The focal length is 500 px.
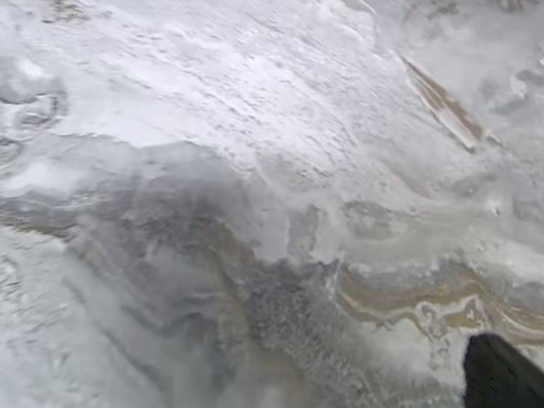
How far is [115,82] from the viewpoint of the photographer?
25.0 centimetres

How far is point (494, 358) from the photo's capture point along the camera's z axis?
9.8 cm

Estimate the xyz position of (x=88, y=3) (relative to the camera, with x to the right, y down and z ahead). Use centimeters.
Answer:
(-10.9, -11.0, 27.2)

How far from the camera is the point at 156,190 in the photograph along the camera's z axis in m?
0.228

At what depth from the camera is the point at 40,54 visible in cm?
26.2

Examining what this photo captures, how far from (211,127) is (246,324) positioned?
8.3 cm

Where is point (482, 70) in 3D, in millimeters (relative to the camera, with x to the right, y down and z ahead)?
(96, -59, 234)

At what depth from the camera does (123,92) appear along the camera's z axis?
0.248 metres

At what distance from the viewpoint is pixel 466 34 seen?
24.1 cm

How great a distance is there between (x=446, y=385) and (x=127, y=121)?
16.7cm

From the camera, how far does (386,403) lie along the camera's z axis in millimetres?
195

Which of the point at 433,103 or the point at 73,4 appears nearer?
the point at 433,103

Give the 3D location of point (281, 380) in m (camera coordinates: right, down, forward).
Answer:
(0.002, 0.056, 0.199)

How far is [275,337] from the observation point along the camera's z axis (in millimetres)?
204

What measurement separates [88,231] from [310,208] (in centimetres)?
9.7

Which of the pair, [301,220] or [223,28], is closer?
[301,220]

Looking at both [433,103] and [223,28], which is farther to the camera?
[223,28]

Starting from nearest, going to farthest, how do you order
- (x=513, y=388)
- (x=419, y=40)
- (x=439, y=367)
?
(x=513, y=388) < (x=439, y=367) < (x=419, y=40)

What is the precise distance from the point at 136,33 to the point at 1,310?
14.1 centimetres

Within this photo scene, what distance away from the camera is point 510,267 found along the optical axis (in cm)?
20.6

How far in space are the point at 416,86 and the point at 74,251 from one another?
16.8cm

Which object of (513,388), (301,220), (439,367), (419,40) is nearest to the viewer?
(513,388)

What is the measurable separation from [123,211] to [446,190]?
13.8cm
